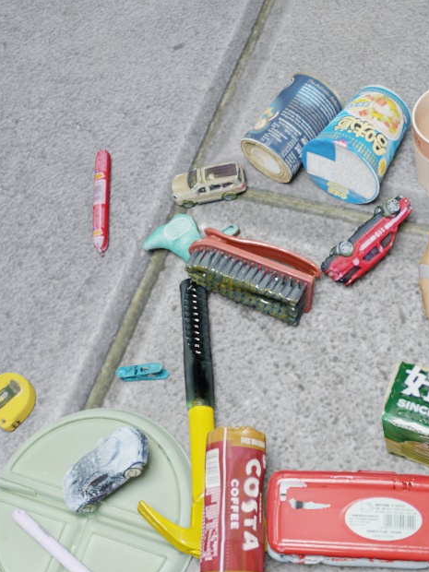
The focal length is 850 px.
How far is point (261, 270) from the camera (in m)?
0.882
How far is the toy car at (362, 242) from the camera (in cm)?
91.7
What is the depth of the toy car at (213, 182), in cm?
100.2
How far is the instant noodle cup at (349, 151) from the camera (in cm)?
95.7
